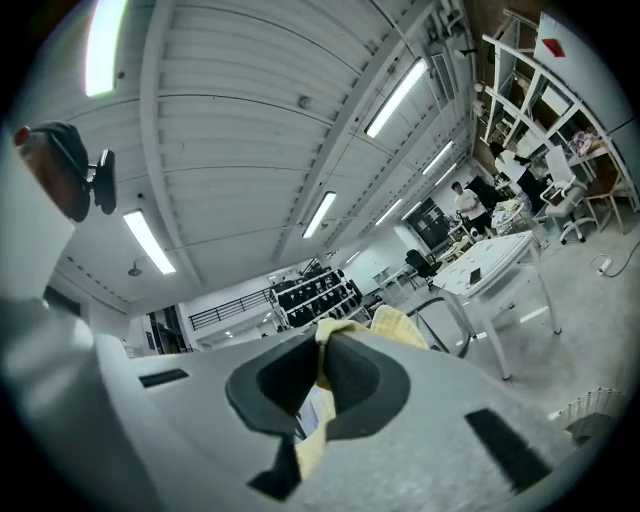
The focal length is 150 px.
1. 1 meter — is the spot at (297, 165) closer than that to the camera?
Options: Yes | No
No
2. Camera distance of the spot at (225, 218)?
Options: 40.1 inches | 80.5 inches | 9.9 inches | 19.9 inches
80.5 inches
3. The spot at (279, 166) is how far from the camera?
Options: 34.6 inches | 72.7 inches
72.7 inches
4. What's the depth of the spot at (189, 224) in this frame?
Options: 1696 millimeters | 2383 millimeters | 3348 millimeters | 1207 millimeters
1696 millimeters
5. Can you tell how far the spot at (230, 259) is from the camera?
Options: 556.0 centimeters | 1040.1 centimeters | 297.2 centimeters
297.2 centimeters
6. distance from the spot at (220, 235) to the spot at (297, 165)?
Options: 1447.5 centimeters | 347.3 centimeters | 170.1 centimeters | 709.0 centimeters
170.1 centimeters
